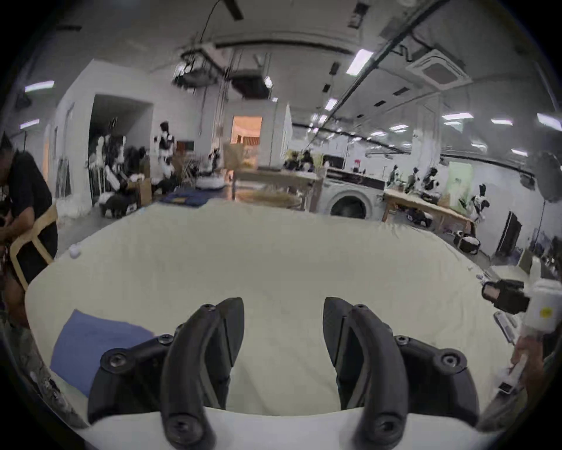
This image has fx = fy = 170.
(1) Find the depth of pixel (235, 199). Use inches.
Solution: 67.5
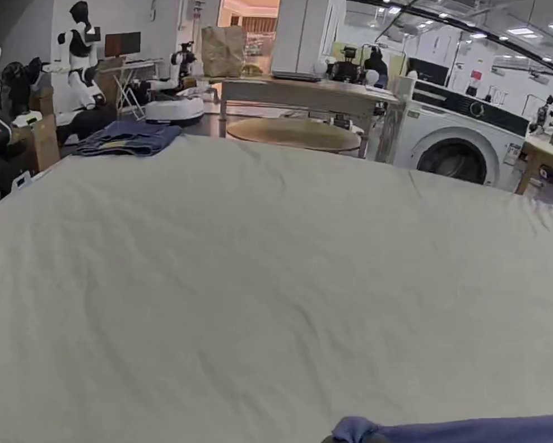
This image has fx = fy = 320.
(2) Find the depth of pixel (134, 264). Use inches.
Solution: 15.9
